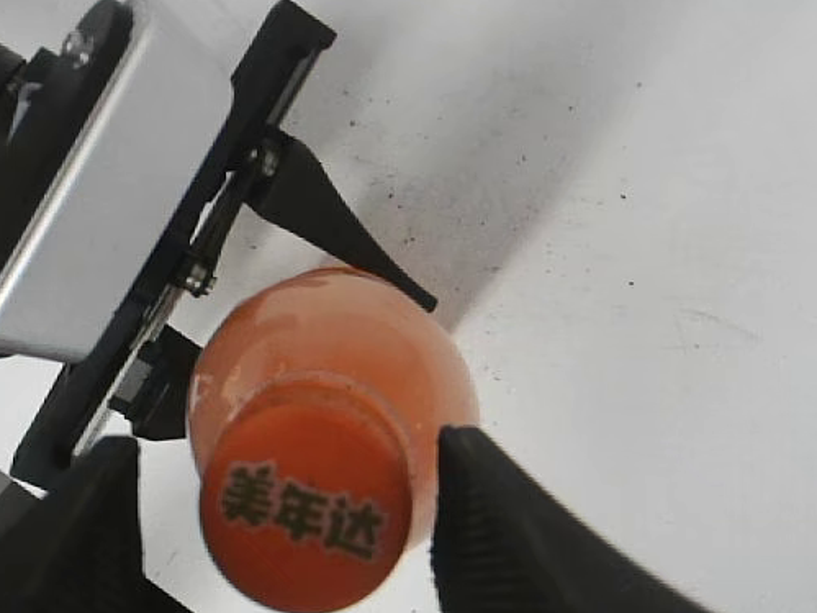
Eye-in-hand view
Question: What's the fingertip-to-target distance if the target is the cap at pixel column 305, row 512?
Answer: ~1.6 centimeters

